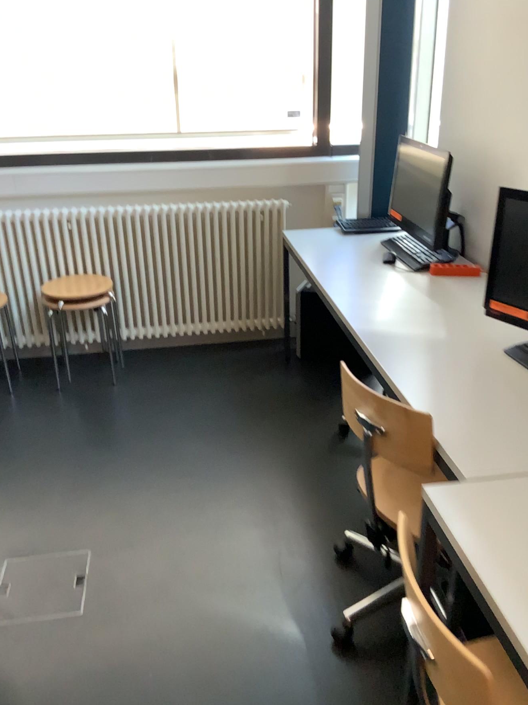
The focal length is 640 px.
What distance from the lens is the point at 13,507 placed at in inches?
96.5

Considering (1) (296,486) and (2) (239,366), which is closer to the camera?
(1) (296,486)

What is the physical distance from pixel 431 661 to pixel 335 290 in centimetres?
161

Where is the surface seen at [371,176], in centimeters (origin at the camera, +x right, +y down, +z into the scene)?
(55, -90, 327)

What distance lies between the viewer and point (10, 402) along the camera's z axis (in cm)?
321

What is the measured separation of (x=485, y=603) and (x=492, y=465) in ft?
1.29

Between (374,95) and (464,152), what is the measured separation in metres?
0.65

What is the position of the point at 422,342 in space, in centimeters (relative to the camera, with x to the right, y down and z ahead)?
(49, -3, 200)

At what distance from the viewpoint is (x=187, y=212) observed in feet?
11.2

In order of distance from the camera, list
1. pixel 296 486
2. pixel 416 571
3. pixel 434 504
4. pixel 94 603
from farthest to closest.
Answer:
1. pixel 296 486
2. pixel 94 603
3. pixel 416 571
4. pixel 434 504

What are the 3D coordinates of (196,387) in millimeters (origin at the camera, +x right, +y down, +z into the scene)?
(-342, 176, 3292)

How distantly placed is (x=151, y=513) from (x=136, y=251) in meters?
1.61

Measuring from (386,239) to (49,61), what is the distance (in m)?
1.96

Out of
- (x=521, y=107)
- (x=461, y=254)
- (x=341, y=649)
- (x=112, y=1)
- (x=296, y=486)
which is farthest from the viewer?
(x=112, y=1)

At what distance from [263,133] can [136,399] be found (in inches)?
64.0

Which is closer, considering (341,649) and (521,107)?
(341,649)

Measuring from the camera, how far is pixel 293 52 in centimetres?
344

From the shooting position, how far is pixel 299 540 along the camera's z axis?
7.38 feet

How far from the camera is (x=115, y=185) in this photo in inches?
133

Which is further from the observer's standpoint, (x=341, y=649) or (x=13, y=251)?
(x=13, y=251)

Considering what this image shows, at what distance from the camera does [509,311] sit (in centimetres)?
189

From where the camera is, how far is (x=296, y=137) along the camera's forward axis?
11.7 feet

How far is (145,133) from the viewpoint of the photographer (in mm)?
3456
